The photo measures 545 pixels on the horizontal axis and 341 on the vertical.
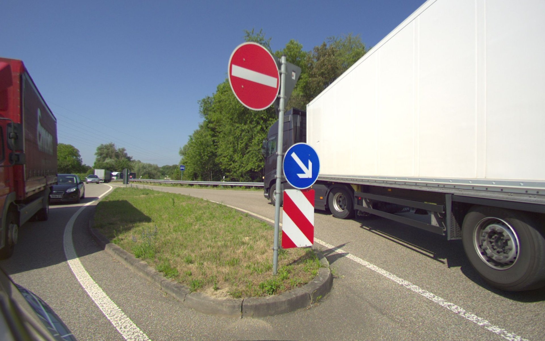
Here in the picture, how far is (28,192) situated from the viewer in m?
6.06

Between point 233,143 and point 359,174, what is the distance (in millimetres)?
27795

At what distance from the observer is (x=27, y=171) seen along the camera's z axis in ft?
18.9

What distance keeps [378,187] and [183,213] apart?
604 centimetres

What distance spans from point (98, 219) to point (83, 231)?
1.06 m

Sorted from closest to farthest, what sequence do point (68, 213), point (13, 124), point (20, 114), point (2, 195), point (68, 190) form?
point (13, 124), point (2, 195), point (20, 114), point (68, 213), point (68, 190)

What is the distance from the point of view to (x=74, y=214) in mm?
10393

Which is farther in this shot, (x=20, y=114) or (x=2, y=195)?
(x=20, y=114)

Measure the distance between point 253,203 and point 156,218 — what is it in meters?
5.76

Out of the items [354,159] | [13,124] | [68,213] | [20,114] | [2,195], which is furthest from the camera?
[68,213]

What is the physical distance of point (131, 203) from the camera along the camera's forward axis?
43.1 ft

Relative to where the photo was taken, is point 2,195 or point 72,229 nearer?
point 2,195

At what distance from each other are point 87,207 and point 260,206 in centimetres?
790

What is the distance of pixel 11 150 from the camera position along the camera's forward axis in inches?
210

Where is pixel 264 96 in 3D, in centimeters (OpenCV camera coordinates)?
(-5, -89, 357)

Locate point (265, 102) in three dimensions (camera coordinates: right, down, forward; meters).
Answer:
(-0.04, -0.82, 3.55)

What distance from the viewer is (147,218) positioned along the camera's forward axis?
8256 millimetres

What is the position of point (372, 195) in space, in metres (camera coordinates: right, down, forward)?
(2.76, 0.67, 7.50)

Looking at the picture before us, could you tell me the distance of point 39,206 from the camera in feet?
26.7

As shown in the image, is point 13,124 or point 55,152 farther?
point 55,152

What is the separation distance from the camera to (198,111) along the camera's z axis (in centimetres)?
6003

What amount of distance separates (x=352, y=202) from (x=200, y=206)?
5827 millimetres

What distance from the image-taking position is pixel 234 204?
1318 cm
